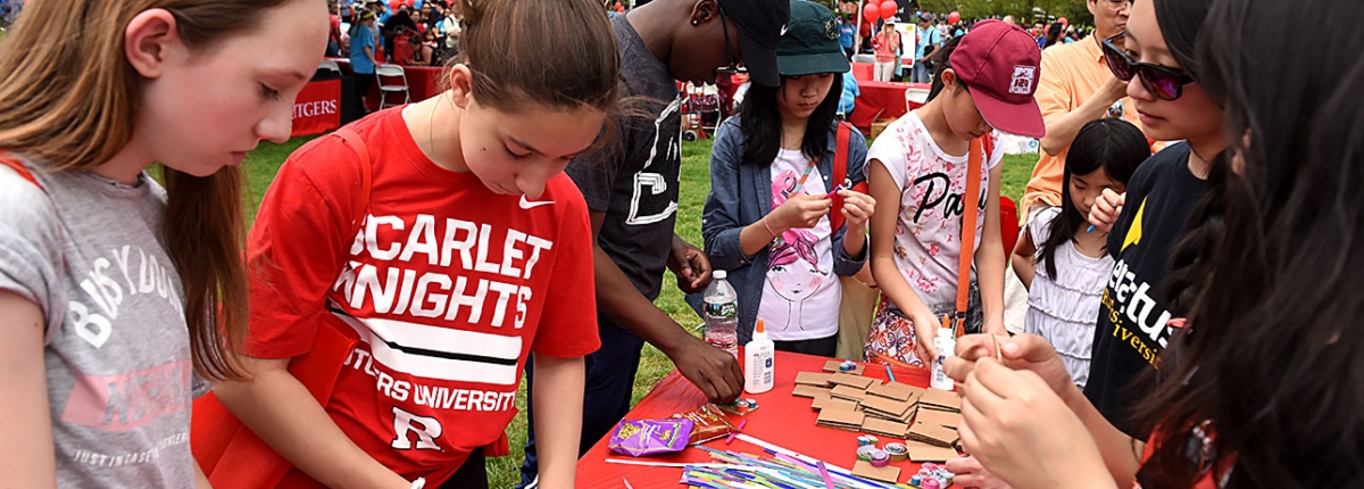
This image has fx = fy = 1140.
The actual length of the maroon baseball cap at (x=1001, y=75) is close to 0.9 ft.
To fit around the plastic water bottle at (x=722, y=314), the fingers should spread 0.2 ft.
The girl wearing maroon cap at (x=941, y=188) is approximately 1.0 ft in width.
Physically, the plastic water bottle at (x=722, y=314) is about 0.6 ft in length.
